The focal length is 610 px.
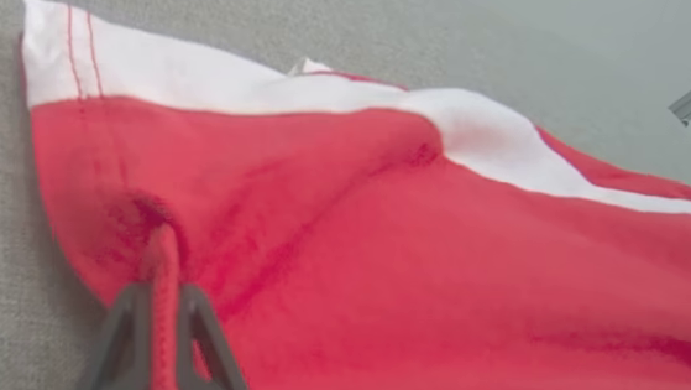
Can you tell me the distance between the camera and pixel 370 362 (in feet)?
0.434

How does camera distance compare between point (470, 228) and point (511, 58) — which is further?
point (511, 58)

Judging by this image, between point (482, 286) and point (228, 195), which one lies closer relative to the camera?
point (228, 195)

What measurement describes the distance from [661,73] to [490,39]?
2.806 ft

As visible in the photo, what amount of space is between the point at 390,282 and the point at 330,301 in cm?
1.6

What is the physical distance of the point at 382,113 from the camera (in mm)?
166

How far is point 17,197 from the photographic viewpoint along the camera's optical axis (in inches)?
4.61

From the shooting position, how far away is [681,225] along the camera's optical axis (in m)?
0.213

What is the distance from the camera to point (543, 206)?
201 millimetres

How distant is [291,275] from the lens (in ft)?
0.429

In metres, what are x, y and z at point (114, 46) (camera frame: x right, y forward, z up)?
(-0.055, 0.141, 0.036)

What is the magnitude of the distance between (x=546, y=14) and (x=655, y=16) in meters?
0.175

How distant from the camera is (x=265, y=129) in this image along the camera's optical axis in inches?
5.66

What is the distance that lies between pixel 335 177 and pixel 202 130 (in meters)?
0.032

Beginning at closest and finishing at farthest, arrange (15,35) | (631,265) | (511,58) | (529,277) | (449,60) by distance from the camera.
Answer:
(15,35) → (529,277) → (631,265) → (449,60) → (511,58)

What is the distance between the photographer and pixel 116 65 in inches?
5.41

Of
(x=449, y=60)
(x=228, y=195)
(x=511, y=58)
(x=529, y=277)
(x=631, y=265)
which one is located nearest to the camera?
(x=228, y=195)

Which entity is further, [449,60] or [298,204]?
[449,60]

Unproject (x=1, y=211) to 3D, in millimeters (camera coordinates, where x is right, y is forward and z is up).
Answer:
(-69, 113, -3)

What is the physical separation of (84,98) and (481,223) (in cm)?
10.4

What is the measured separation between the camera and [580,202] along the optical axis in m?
0.209

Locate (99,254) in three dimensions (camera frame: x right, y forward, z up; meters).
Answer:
(-0.046, 0.110, -0.011)

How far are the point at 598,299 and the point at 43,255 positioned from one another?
0.136 meters
